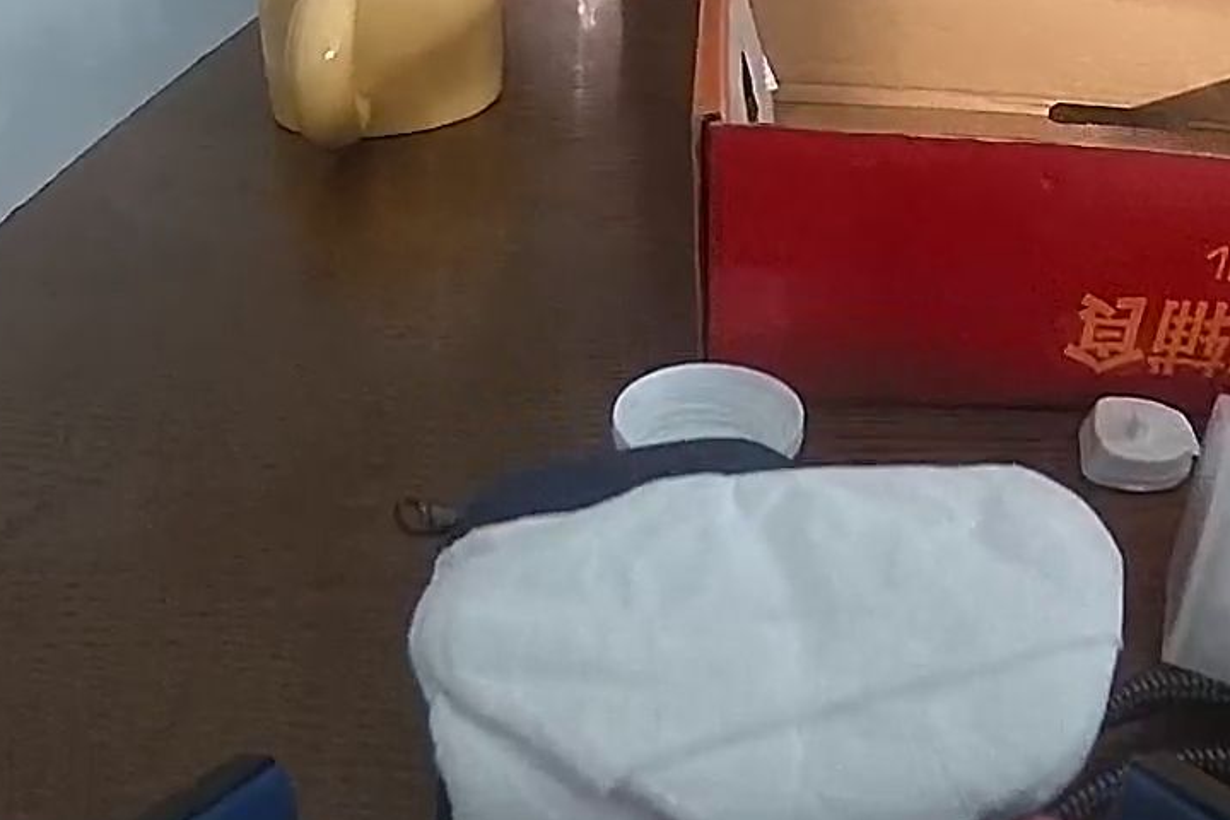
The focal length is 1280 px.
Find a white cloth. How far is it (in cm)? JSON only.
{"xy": [812, 672], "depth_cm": 17.3}
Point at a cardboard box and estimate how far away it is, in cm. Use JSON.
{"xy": [983, 178], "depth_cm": 26.4}
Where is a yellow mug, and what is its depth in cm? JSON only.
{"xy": [374, 0], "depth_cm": 42.6}
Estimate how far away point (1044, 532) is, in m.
0.200
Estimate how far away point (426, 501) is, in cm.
27.6
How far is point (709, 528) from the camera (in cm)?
19.7
